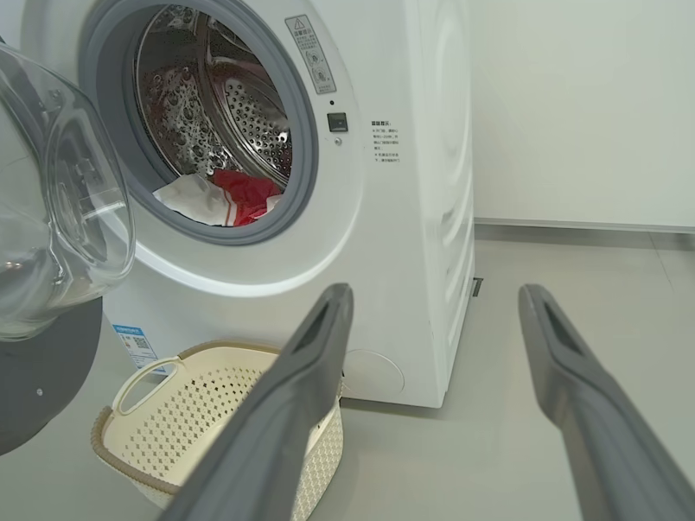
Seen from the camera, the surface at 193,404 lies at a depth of 0.682 meters.
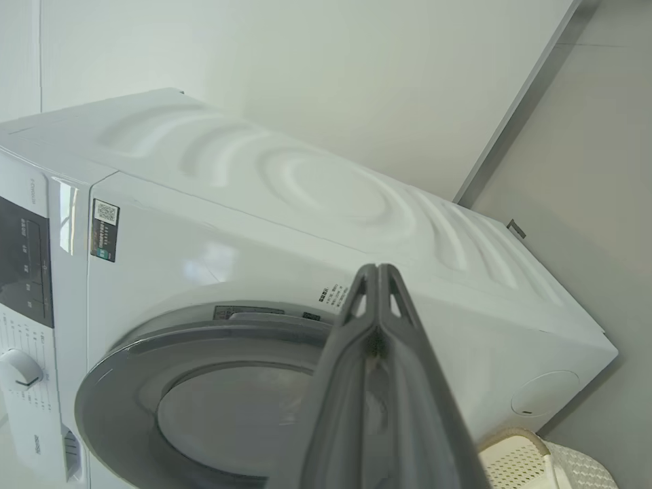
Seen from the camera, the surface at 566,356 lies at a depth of 0.413 meters.
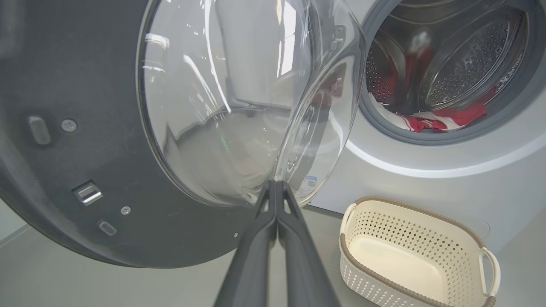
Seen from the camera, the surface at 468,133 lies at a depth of 0.394 meters.
